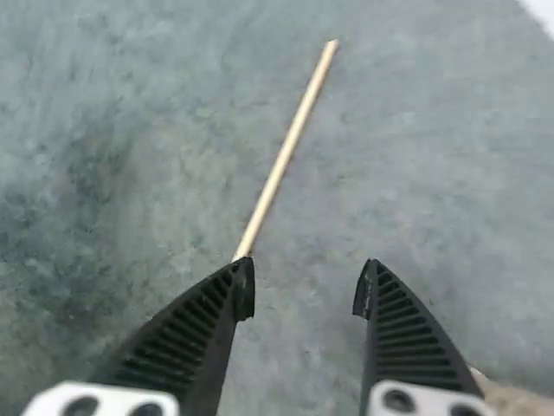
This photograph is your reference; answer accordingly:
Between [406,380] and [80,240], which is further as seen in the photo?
[80,240]

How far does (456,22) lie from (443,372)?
0.308 meters

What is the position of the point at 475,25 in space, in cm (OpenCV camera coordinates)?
(16.0, -14.2, 31.2)

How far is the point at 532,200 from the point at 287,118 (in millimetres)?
184

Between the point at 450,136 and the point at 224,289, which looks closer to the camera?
the point at 224,289

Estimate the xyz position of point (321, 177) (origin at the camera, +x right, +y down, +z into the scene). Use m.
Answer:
(0.033, -0.019, 0.263)

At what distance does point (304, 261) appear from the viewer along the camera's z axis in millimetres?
250

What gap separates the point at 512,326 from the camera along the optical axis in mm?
258

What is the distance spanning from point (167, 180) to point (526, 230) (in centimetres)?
24.8

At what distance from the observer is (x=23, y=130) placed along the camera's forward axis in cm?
23.9

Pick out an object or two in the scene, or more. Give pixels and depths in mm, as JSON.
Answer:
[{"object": "loose chopstick", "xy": [285, 152], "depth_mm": 262}]

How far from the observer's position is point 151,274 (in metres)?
0.238

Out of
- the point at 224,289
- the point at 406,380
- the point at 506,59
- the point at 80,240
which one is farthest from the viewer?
the point at 506,59

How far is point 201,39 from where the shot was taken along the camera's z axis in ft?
0.903

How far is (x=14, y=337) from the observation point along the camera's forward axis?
218 millimetres

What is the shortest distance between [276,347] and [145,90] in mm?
184

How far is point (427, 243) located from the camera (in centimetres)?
26.3

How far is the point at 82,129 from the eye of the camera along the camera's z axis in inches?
9.74
